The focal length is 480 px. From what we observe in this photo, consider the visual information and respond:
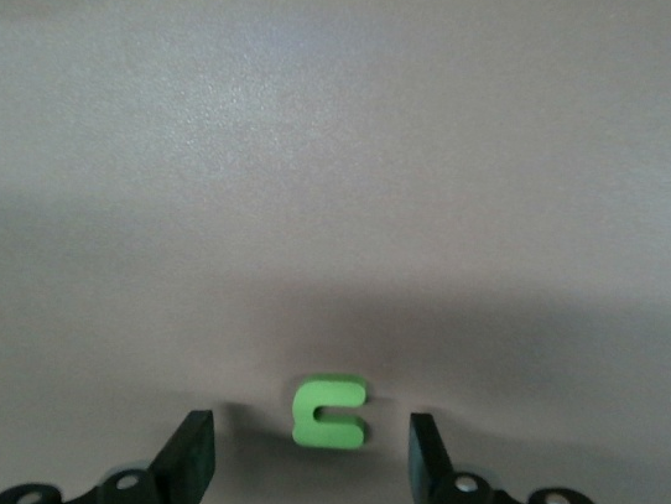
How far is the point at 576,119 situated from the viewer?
15.6cm

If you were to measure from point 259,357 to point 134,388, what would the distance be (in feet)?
0.154

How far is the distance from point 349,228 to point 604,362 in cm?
9.9

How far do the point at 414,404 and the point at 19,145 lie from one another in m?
0.164

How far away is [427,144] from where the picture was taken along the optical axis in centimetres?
15.9

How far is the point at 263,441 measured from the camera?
16.9cm

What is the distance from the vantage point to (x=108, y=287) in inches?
6.66

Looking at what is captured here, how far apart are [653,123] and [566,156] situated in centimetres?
3.0

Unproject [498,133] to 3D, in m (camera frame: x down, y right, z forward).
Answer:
(-0.039, 0.054, 0.157)

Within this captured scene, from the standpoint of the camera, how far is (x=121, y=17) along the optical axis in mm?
163

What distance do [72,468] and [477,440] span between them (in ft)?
0.481

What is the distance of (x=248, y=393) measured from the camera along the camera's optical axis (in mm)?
168

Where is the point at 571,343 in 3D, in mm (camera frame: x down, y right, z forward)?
(31, 80, 160)

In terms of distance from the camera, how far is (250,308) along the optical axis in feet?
0.546

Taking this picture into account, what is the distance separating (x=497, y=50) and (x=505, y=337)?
0.313 ft

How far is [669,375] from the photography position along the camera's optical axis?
0.522 feet

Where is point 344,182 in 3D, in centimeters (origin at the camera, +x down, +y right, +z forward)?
(-2.3, 0.3, 16.2)

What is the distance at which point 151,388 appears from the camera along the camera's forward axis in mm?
171
